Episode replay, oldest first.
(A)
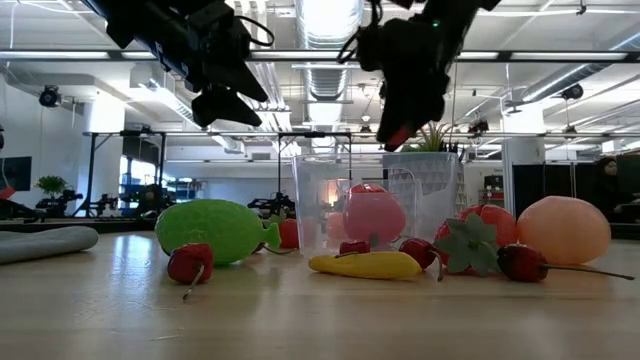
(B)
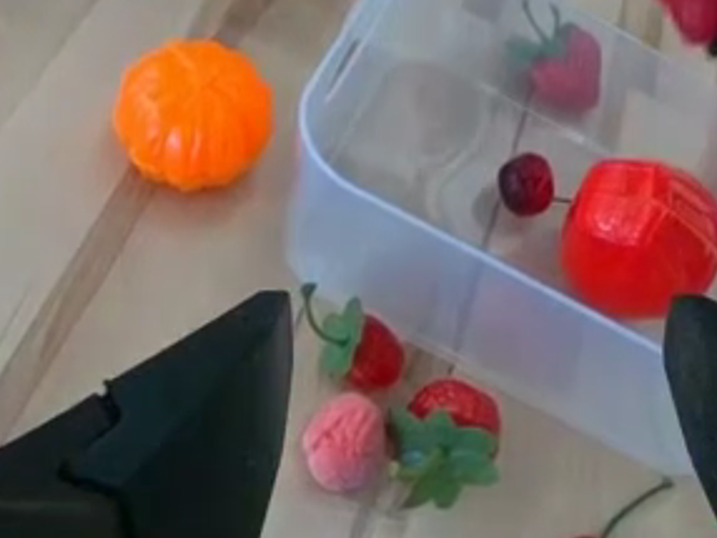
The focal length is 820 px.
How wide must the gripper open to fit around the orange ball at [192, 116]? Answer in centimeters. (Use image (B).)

About 5.2 cm

